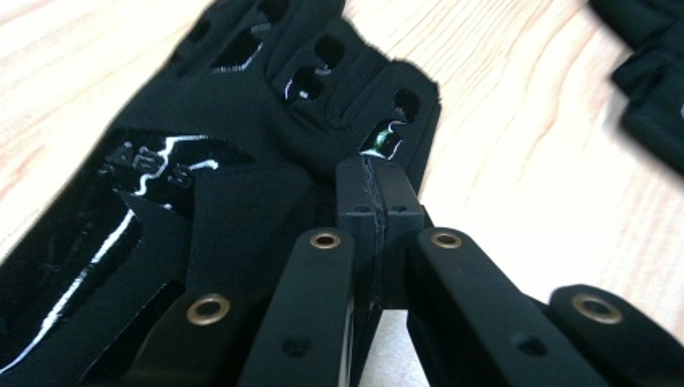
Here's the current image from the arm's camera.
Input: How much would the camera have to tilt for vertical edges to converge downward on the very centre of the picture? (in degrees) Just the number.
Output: 24
